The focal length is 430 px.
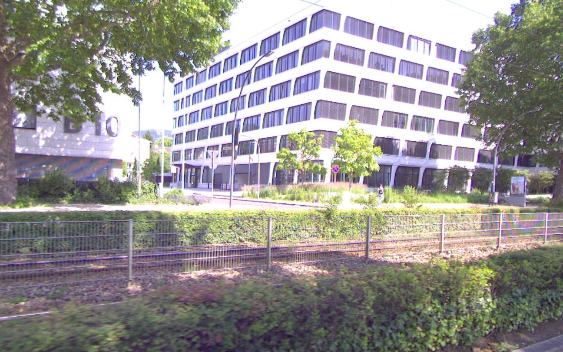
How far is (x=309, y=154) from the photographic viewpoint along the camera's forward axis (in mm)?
53973

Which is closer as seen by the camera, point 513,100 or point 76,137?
point 76,137

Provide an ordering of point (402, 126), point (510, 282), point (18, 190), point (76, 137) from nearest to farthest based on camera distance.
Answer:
point (510, 282)
point (18, 190)
point (76, 137)
point (402, 126)

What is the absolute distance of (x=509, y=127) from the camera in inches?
2022

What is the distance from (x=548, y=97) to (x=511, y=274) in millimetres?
44292

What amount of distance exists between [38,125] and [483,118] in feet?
139

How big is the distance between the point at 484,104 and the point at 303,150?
812 inches

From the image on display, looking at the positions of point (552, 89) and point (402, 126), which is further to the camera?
point (402, 126)

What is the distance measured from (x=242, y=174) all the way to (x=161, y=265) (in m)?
65.3

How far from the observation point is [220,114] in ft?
242

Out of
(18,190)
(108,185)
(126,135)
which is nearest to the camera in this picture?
(18,190)

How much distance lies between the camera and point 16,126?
27.3m

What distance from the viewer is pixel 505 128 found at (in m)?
50.5

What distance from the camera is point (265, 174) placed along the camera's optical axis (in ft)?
204

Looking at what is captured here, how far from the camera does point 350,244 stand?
1015 centimetres

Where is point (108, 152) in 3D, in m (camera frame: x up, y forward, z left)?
(1.70, 30.98, 13.00)

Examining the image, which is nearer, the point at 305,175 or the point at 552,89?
the point at 552,89

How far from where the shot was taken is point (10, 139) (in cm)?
1778

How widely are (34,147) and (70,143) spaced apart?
2.37 metres

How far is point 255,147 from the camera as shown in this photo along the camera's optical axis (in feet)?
213

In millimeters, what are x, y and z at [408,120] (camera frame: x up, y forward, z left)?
(7436, 63190, -17709)

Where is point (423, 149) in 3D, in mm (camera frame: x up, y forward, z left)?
(3563, 64956, -20327)

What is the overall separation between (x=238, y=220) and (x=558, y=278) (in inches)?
279
